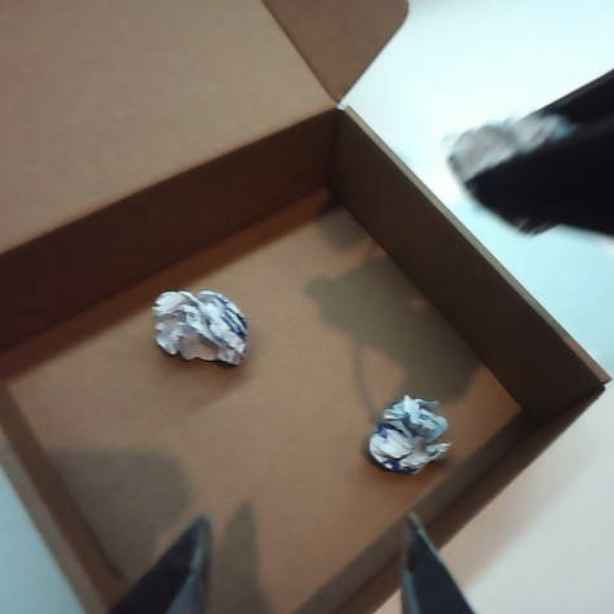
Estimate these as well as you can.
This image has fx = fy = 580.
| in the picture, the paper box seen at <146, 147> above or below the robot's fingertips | Above. |
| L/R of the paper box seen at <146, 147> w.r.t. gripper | Left. |
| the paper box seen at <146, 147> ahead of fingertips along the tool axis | 20.1 centimetres. |
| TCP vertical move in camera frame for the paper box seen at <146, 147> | Up. |
